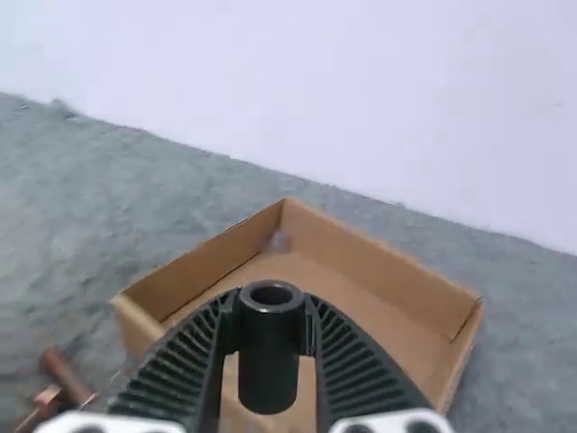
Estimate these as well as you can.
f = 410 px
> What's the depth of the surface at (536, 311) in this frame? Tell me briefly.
Roughly 12.2 in.
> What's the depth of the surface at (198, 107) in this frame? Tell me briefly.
Roughly 17.7 in.
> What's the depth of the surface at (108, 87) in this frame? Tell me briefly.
Roughly 18.7 in.
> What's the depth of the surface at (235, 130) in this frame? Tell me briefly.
Roughly 17.7 in.
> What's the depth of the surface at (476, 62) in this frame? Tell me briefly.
Roughly 13.4 in.
